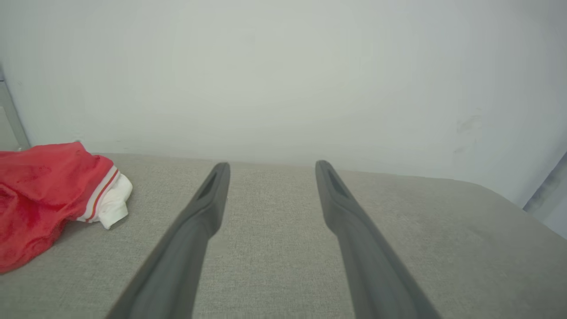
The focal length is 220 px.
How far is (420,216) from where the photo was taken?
0.388 m

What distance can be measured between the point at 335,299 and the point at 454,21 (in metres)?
0.742

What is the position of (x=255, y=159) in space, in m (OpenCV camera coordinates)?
(-0.090, 0.023, 0.690)

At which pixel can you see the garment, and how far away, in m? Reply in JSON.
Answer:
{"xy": [48, 195], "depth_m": 0.254}

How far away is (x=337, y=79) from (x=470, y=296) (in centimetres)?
52.8

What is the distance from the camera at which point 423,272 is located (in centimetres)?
27.9

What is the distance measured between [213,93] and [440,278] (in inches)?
23.95

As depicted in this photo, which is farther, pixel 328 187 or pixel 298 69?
pixel 298 69

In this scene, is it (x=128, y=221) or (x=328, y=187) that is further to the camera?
(x=128, y=221)

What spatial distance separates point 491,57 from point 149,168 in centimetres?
96.2

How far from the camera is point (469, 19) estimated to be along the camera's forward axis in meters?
0.568

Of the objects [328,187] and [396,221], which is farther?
[396,221]

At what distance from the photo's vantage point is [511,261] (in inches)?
12.72

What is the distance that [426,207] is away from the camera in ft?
1.378

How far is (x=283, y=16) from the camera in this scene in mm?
529

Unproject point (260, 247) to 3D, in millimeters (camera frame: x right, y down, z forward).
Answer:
(-30, 123, 279)

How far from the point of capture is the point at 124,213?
0.282 meters

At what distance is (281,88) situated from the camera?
60.4 centimetres
